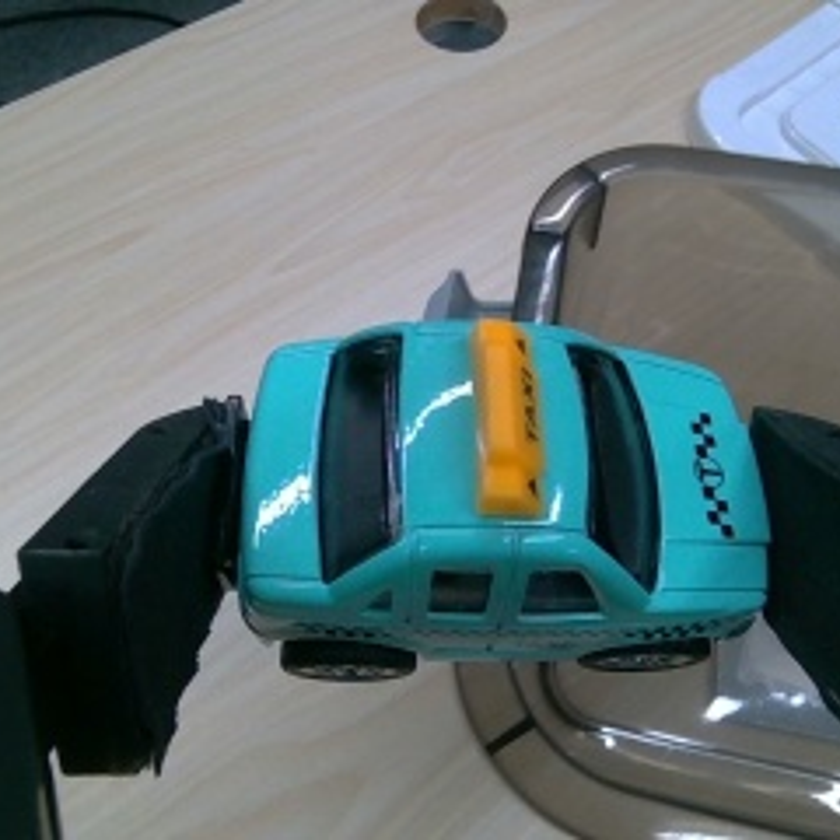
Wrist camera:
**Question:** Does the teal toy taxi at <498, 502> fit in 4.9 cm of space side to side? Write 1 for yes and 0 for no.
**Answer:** 1

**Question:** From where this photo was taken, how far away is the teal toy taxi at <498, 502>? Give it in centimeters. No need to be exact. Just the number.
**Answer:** 7

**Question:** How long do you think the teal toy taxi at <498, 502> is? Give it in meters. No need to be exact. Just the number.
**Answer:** 0.06

